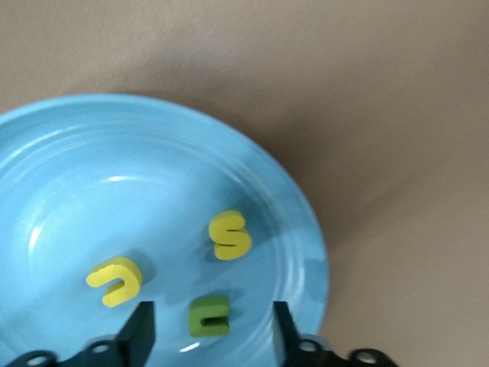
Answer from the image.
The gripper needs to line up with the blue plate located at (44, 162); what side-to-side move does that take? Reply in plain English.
With respect to the gripper tips, the lateral displacement of the blue plate located at (44, 162) is 0.073 m to the left.
